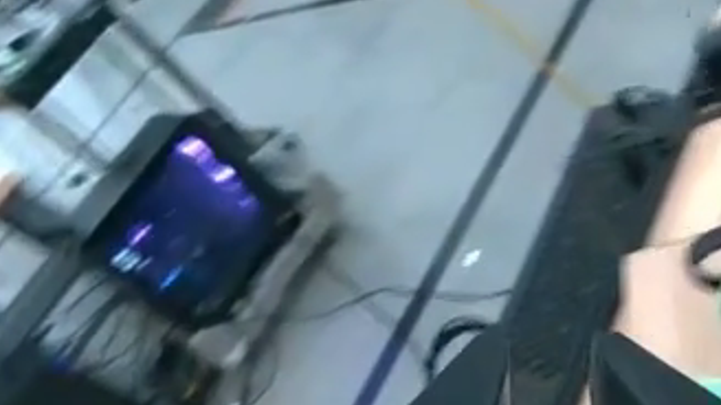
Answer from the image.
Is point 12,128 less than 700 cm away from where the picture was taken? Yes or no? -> yes
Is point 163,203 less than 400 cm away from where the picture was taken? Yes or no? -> yes
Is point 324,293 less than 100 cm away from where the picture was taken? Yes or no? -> no
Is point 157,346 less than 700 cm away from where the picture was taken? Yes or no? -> yes
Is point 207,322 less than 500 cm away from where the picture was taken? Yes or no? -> yes
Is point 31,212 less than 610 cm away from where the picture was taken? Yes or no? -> yes
